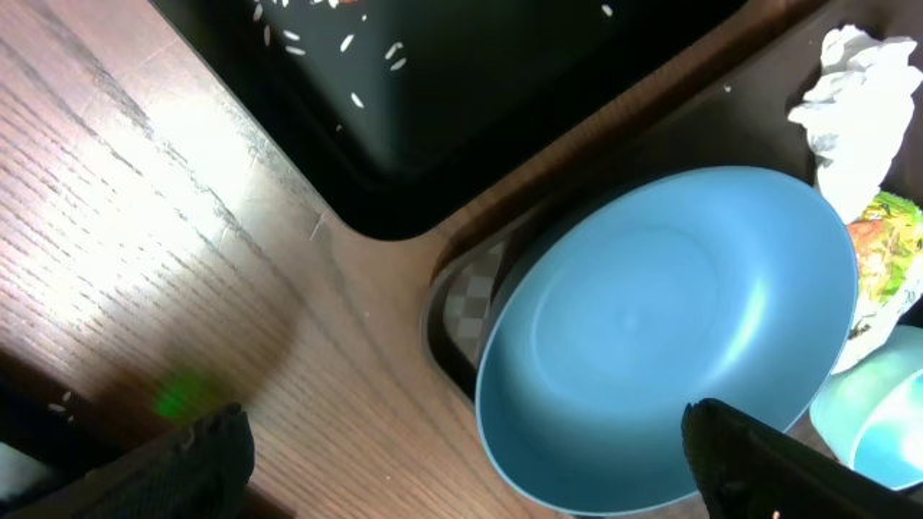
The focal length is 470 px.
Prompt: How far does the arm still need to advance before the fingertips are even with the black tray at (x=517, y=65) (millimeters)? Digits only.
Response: 146

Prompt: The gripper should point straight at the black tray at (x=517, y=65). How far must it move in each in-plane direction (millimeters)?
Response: right: 22, up: 59

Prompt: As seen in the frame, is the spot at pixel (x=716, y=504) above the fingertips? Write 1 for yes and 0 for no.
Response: 0

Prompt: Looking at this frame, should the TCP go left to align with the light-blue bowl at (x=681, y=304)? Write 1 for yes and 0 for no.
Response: 0

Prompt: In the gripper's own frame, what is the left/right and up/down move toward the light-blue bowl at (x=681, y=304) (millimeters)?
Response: right: 125, down: 70

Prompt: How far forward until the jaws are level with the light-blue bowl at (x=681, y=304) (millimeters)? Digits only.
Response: 161

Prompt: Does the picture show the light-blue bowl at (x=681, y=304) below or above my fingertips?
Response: above

